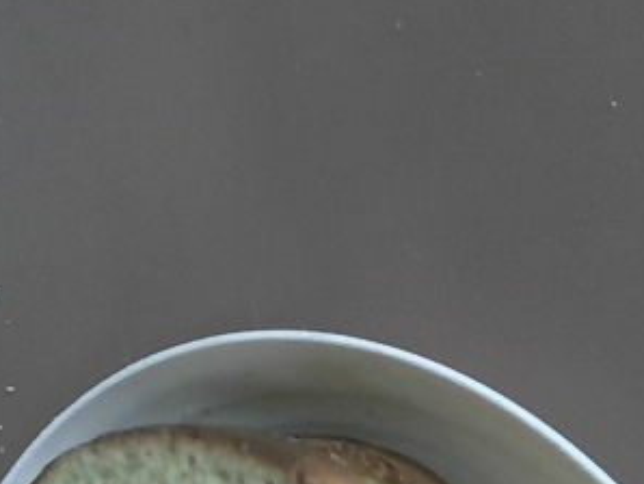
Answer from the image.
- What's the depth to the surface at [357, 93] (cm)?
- 24.1 cm.
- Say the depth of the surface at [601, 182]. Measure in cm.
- 20.9 cm.
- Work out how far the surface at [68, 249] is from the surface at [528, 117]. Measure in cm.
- 13.3 cm.
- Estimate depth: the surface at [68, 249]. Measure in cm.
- 27.8 cm.
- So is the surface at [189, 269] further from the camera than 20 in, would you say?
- No.
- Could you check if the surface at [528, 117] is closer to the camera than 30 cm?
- Yes.
